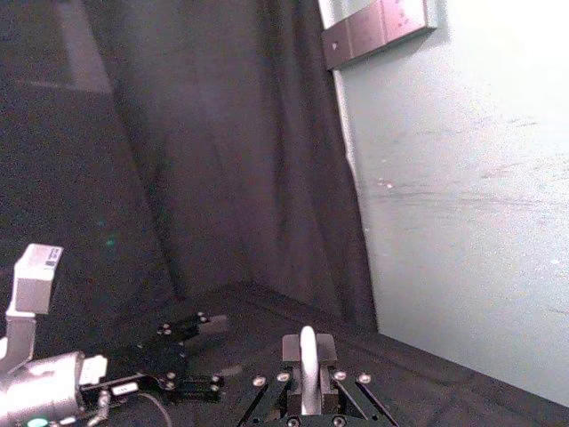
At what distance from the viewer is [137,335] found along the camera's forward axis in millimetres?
699

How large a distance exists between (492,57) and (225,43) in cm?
53.2

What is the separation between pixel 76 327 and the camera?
71.3 cm

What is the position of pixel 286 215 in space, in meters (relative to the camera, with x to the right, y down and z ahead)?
(0.007, 0.004, 0.885)

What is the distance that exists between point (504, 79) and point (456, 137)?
0.404 ft

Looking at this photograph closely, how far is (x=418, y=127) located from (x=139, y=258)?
2.156 ft

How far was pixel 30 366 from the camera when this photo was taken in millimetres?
318

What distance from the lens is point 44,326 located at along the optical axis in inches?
26.98

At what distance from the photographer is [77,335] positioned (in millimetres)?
715

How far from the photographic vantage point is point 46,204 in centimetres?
66.3

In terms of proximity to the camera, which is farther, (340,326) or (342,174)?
(342,174)

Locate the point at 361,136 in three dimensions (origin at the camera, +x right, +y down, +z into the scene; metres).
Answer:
(0.188, -0.188, 0.848)

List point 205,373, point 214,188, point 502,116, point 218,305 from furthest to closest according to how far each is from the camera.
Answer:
point 214,188 → point 218,305 → point 502,116 → point 205,373

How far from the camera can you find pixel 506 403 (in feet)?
1.176

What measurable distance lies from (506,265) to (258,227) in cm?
53.5

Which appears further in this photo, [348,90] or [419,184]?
[348,90]

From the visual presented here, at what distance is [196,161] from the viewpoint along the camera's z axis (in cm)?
79.5
